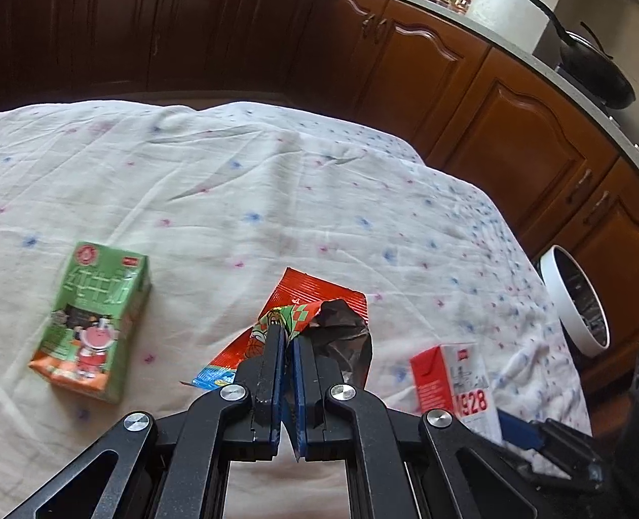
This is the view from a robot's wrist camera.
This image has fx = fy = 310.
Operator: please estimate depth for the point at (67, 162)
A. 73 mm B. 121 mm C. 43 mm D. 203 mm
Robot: D
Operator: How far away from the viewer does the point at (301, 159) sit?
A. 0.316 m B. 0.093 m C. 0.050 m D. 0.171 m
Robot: A
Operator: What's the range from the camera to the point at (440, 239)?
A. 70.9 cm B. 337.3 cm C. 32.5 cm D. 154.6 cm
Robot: C
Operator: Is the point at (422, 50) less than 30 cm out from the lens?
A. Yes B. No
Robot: B
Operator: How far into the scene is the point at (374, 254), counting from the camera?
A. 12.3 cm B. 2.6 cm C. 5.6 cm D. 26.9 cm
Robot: D
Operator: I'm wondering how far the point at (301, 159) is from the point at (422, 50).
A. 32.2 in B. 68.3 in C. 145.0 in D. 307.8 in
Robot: A
